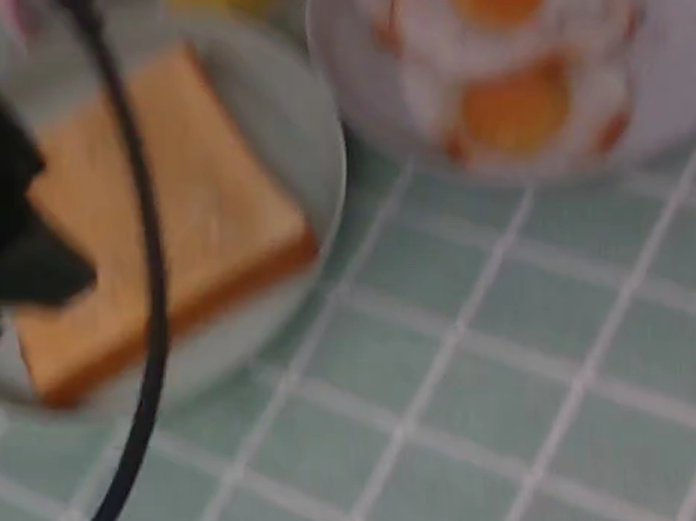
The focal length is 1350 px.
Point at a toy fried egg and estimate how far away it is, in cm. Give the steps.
Position in the image: (511, 2)
Edge pixels: (395, 4), (636, 4)
Size in the image = 636 − 395 = 241 px
Actual size ≈ 9.2 cm
Depth = focal length × actual size ÷ size in the image = 1350 × 9.2 ÷ 241 = 51.5 cm
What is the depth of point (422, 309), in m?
0.494
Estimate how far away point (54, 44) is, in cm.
59.3
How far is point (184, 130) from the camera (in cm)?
53.1
